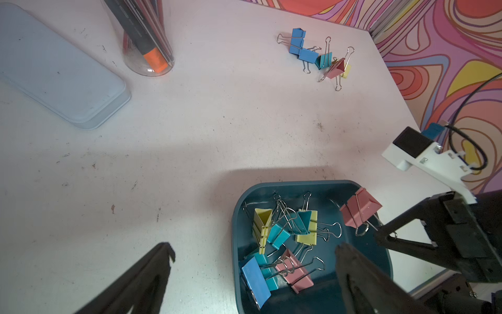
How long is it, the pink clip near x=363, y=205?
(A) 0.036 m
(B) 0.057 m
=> B
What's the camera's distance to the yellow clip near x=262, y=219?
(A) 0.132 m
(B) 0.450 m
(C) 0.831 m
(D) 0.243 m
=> D
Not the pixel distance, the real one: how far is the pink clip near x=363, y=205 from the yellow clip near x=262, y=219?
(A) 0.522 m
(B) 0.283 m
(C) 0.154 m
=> C
